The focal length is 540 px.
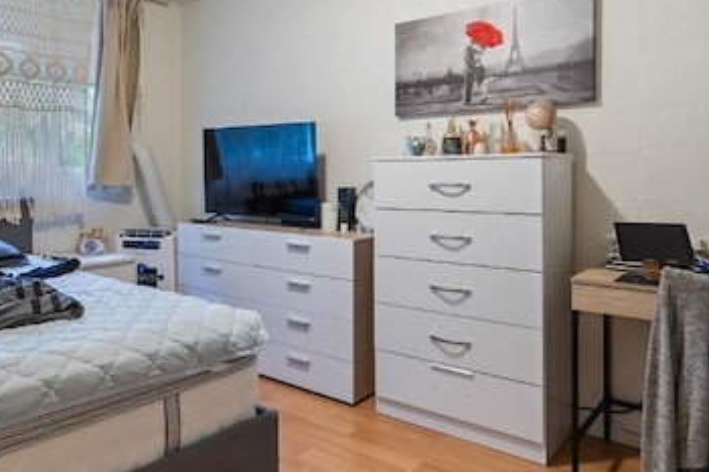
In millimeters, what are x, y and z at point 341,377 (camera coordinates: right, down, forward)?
(-77, 706, 2880)

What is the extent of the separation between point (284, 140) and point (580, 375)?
1.98m

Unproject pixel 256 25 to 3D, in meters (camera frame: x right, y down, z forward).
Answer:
(-0.68, -1.45, 3.54)

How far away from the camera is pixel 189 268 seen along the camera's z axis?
11.5ft

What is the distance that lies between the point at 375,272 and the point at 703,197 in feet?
4.59

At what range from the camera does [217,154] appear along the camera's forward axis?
3.55 m

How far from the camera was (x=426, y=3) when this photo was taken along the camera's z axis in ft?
9.25

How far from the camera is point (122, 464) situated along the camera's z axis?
158 centimetres

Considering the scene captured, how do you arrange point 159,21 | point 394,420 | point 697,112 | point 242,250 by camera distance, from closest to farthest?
point 697,112 < point 394,420 < point 242,250 < point 159,21

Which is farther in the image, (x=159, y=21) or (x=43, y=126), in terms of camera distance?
(x=159, y=21)

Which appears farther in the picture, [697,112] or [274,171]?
[274,171]

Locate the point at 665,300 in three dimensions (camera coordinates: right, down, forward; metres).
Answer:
(0.94, 0.18, 1.72)

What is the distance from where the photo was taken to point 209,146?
3.59 meters

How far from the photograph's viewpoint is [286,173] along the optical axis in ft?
10.6

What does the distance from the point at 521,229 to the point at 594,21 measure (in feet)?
3.29

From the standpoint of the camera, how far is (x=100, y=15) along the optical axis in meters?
3.45

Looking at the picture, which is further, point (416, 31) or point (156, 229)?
point (156, 229)

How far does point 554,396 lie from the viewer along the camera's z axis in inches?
93.0

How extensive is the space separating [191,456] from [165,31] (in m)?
3.24

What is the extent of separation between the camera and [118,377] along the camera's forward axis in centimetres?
151

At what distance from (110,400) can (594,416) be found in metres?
1.77

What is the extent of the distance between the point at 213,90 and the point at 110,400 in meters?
2.78

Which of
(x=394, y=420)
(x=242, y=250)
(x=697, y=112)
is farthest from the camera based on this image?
(x=242, y=250)
